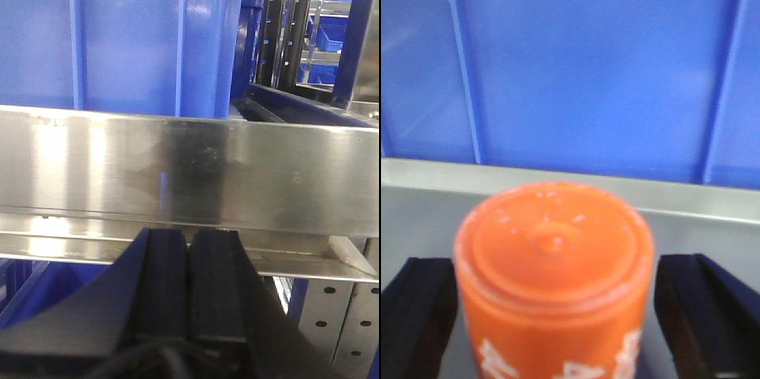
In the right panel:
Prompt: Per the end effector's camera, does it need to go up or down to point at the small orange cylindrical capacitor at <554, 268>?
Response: up

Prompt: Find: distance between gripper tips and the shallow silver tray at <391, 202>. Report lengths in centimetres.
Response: 16.4

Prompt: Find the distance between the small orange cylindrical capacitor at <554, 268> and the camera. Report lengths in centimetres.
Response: 8.7

